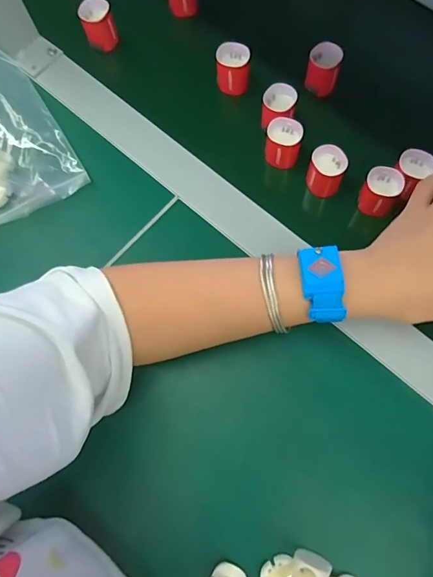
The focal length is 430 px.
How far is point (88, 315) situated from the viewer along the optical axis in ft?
0.843

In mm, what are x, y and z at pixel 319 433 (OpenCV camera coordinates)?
(78, 110, 316)

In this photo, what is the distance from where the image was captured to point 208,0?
1.059m

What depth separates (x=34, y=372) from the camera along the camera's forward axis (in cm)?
21.7

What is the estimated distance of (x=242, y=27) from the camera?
3.635 feet

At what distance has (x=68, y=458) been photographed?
0.226 metres

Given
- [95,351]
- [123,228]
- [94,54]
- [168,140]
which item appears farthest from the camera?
[94,54]

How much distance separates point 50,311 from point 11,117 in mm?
252

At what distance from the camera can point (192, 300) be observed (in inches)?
11.99

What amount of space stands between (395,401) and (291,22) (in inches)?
42.50

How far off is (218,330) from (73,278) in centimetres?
10.6

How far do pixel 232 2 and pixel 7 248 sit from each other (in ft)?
3.272

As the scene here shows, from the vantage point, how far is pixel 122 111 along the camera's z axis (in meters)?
0.426

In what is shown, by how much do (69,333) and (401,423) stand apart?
9.51 inches

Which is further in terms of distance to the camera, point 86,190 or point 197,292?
point 86,190

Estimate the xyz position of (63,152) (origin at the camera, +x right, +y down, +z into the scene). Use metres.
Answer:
(-0.139, -0.123, 0.401)

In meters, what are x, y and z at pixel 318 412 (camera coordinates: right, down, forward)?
(0.078, 0.094, 0.319)

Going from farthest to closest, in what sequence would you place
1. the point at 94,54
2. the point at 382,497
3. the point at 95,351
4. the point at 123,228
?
the point at 94,54 > the point at 123,228 > the point at 382,497 > the point at 95,351

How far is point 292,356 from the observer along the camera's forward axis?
12.91 inches

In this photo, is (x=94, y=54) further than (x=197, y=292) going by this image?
Yes

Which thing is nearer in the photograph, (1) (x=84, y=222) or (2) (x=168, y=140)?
(1) (x=84, y=222)

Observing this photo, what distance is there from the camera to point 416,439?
12.07 inches

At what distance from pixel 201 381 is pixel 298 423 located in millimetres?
81
